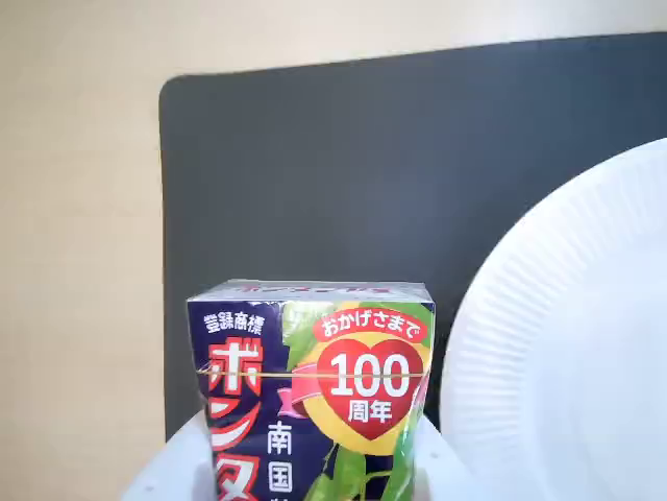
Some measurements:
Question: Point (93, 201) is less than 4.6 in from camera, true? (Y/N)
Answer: N

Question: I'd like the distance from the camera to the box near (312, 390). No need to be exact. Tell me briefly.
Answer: The depth is 4 in.

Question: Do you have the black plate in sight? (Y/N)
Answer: N

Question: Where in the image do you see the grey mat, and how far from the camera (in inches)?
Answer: (344, 176), 7 in

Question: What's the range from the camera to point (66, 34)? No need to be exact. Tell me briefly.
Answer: Looks like 8 in.

